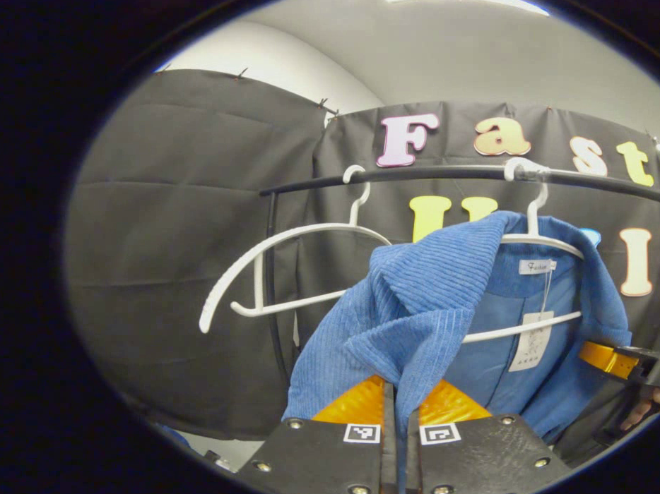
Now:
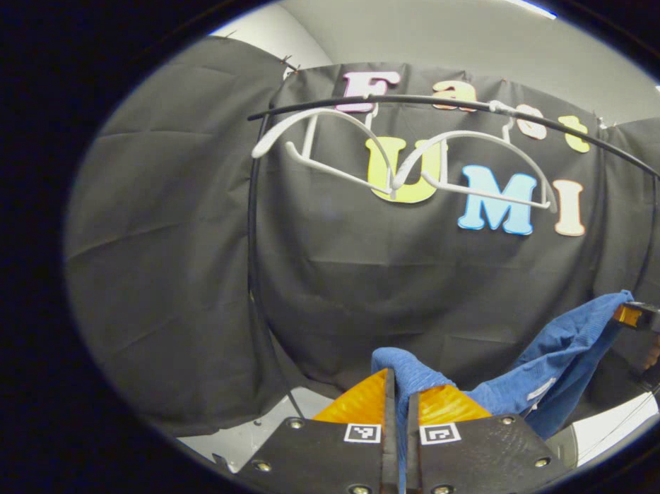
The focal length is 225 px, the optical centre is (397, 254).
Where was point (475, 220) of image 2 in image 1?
hidden
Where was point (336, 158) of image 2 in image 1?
[381, 220]
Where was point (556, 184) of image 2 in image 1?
[622, 235]
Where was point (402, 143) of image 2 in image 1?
[447, 203]
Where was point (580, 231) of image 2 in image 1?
[647, 288]
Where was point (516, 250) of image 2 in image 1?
hidden
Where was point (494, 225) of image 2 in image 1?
hidden
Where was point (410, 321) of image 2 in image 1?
hidden
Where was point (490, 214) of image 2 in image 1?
hidden
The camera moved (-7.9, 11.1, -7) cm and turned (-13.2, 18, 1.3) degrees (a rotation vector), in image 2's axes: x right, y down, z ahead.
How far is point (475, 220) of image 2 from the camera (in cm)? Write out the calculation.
Match in image 1: hidden, so can't triangulate
Depth ≈ 89.6 cm
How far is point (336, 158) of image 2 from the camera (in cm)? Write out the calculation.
Match in image 1: (381, 220)
Lens distortion: too large to triangulate
Depth ≈ 83.9 cm
